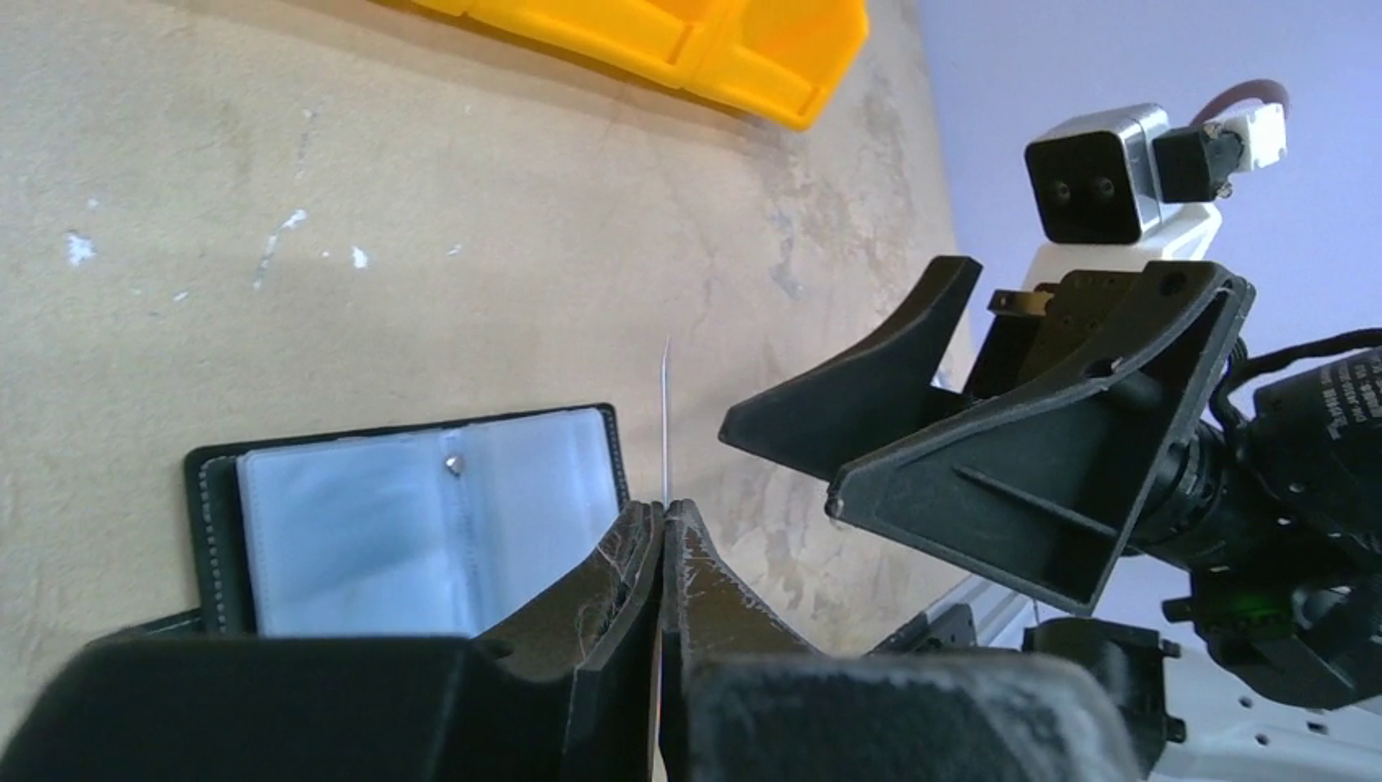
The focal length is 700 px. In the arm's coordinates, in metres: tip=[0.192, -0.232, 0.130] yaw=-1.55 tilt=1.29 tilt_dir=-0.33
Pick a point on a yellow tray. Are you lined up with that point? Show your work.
Yellow tray: at (713, 57)
Spot straight below the gripper: (402, 544)
Offset right in the picture ≈ 0.098 m
Offset up in the picture ≈ 0.229 m
Picture right, in the arm's axes = (cos(yaw), sin(yaw)) = (cos(-1.55), sin(-1.55)) = (0.021, -1.000)
Picture up, in the arm's axes = (-sin(yaw), cos(yaw)) = (1.000, 0.021)
Move = offset right · picture right + offset up · picture up = 0.098 · (0.021, -1.000) + 0.229 · (1.000, 0.021) = (0.231, -0.093) m
New position = tip + move = (0.192, -0.232) + (0.231, -0.093) = (0.423, -0.325) m
Length of the move = √(0.231² + (-0.093)²) = 0.249 m
Lined up (within 0.02 m)? 0.249 ≥ 0.02, so no
